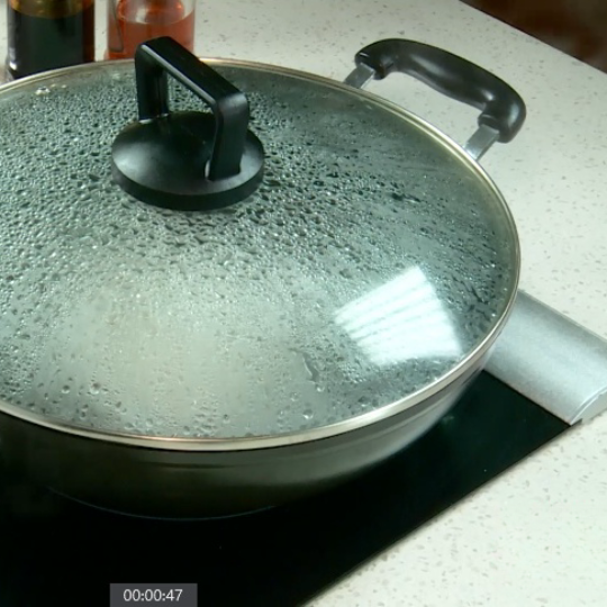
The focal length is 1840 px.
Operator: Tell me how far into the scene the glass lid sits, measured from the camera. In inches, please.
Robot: Approx. 31.6 inches
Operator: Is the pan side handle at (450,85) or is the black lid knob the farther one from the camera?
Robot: The pan side handle
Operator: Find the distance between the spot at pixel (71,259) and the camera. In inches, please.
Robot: Approx. 32.1 inches
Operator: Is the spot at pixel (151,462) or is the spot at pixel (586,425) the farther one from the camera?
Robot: The spot at pixel (586,425)
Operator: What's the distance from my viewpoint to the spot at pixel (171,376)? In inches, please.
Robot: Approx. 30.7 inches
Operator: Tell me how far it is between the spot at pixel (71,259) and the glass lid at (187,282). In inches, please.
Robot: Approx. 2.1 inches
